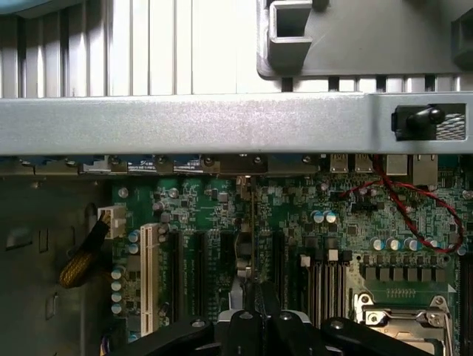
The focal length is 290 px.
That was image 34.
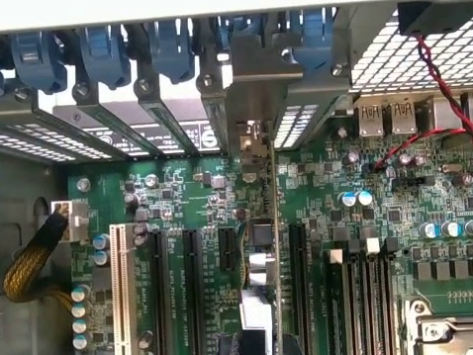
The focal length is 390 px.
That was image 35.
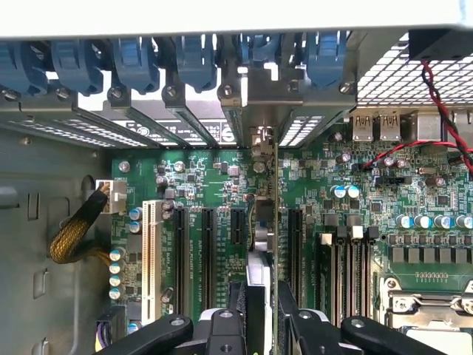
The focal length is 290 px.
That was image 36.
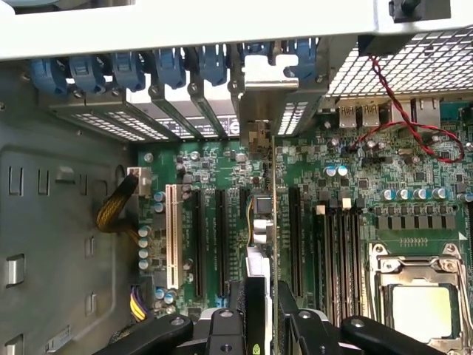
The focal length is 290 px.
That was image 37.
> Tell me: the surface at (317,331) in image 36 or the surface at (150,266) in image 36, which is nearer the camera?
surface at (317,331) in image 36
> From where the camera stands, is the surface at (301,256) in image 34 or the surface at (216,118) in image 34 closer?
surface at (216,118) in image 34
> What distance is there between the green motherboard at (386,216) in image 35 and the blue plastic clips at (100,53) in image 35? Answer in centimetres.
18
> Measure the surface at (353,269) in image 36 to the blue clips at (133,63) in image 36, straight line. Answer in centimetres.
19
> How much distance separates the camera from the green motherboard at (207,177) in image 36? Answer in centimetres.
21
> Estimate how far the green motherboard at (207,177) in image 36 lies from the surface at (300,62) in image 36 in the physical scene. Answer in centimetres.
13
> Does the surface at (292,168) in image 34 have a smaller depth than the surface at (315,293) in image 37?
yes
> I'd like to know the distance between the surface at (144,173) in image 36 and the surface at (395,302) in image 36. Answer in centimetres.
20
